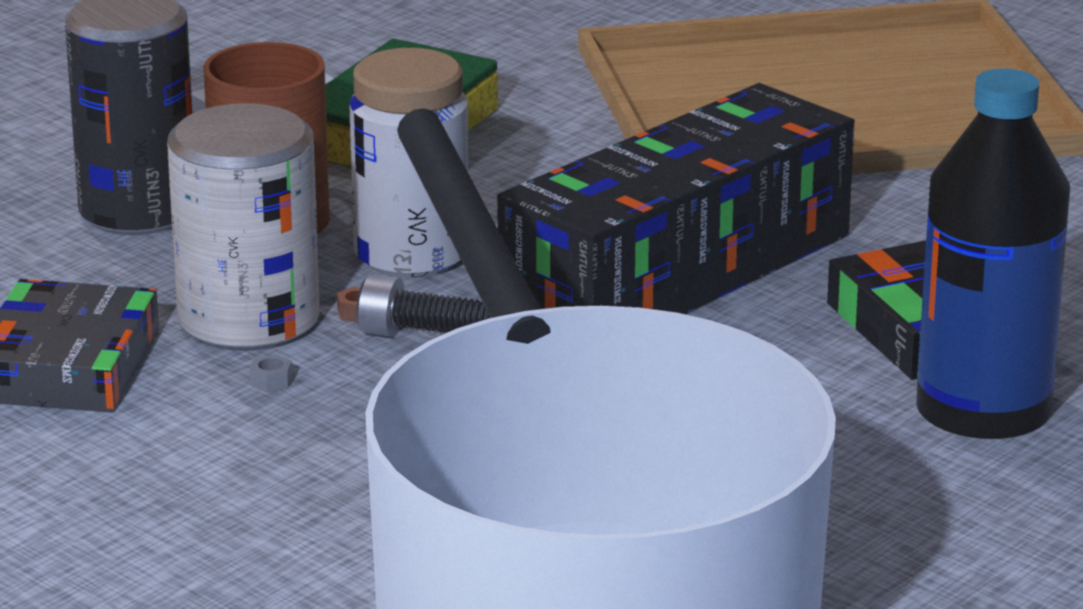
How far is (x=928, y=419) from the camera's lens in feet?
5.29

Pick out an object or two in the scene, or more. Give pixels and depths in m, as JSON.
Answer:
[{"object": "pot", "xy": [589, 448], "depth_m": 1.502}]

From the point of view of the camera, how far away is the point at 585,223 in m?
1.65

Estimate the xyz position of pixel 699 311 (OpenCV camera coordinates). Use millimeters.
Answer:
(83, 4, 1715)

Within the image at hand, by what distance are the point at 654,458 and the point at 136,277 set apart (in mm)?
377

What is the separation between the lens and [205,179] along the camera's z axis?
162.9cm

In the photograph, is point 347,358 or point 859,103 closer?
point 347,358

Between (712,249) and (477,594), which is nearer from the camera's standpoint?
(477,594)

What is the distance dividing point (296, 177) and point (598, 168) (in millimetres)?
166

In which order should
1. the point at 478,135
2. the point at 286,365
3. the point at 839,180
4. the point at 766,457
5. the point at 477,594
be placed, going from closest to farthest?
the point at 477,594 → the point at 766,457 → the point at 286,365 → the point at 839,180 → the point at 478,135

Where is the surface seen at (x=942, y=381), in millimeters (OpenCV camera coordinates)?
(196, 38, 1593)

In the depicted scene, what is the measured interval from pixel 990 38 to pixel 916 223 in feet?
0.87

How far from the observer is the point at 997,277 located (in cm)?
155.5

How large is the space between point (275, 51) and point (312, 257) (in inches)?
6.68

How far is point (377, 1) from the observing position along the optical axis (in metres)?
2.09

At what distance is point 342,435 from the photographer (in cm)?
159.9

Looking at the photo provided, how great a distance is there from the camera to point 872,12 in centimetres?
204.7

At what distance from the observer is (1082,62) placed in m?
2.01
